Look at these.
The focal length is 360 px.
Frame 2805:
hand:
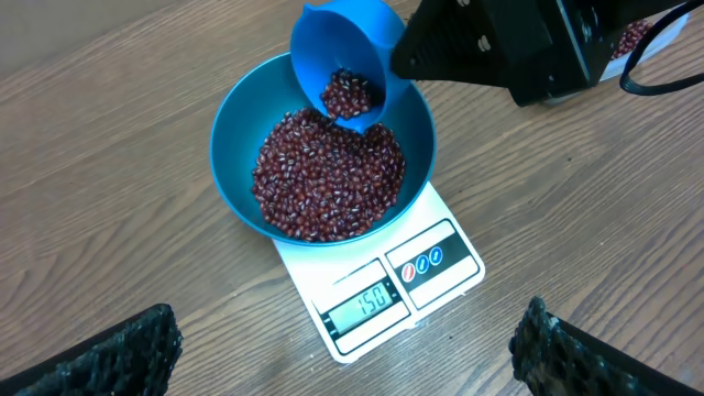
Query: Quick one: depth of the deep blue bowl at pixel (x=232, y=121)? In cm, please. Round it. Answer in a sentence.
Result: Looking through the camera, the deep blue bowl at pixel (x=232, y=121) is about 29 centimetres away.
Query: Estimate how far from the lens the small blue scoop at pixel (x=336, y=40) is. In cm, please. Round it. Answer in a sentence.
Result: The camera is separated from the small blue scoop at pixel (x=336, y=40) by 25 centimetres.
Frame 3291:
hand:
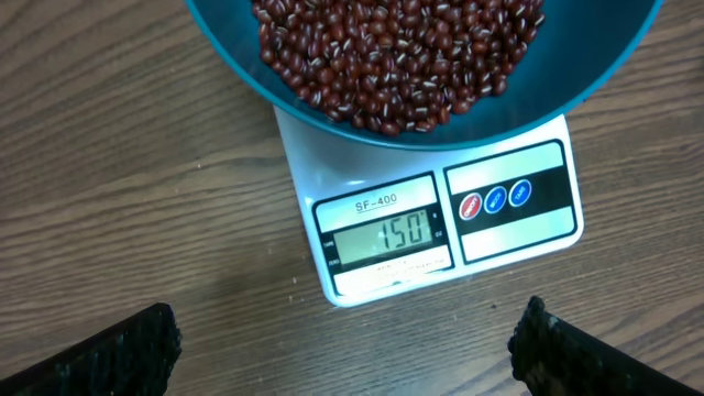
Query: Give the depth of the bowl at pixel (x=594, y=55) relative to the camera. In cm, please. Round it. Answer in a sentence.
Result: The distance from the camera to the bowl at pixel (x=594, y=55) comes out to 12 centimetres.
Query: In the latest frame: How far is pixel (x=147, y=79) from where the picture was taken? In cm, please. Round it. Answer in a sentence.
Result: From where the picture was taken, pixel (x=147, y=79) is about 21 centimetres away.
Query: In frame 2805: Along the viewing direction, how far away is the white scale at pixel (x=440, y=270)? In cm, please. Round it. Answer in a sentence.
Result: The white scale at pixel (x=440, y=270) sits 31 centimetres from the camera.
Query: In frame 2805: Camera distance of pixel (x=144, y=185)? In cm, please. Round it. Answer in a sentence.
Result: Measured from the camera, pixel (x=144, y=185) is 36 centimetres away.
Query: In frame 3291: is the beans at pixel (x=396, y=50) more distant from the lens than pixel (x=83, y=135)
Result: No
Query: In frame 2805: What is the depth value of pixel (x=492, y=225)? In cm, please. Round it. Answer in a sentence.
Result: Relative to the camera, pixel (x=492, y=225) sits at a depth of 34 centimetres.
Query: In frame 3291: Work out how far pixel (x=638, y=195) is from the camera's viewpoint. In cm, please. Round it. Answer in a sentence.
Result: The distance from the camera to pixel (x=638, y=195) is 22 centimetres.
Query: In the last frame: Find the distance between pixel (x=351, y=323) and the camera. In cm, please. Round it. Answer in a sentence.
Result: In camera coordinates, pixel (x=351, y=323) has a depth of 21 centimetres.
